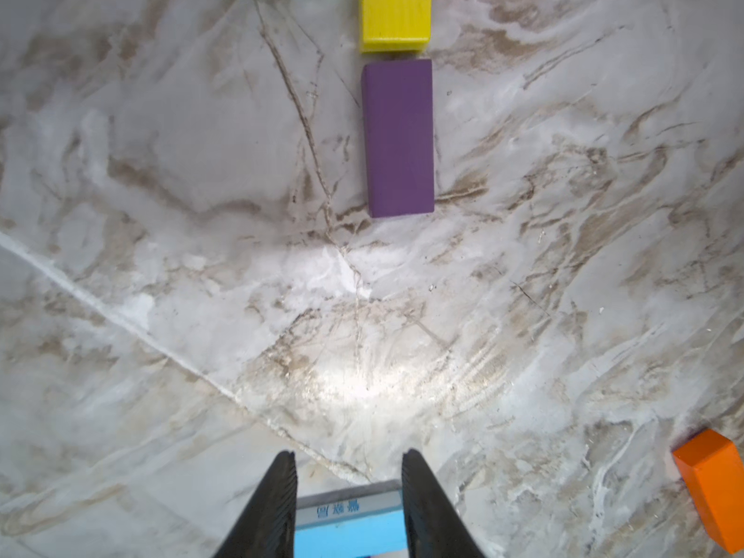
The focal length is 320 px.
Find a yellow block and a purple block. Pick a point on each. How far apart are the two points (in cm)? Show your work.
Yellow block: pixel (395, 16), depth: about 13.0 cm
Purple block: pixel (395, 81), depth: about 13.5 cm
Difference across the image: about 2.2 cm
Depth difference = 13.5 - 13.0 = 0.5 cm
Distance = sqrt(difference across the image^2 + depth difference^2) = sqrt(2.2^2 + 0.5^2) = 2.3 cm
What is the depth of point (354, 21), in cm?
14.1
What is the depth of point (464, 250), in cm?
16.9
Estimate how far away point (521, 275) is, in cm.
17.5
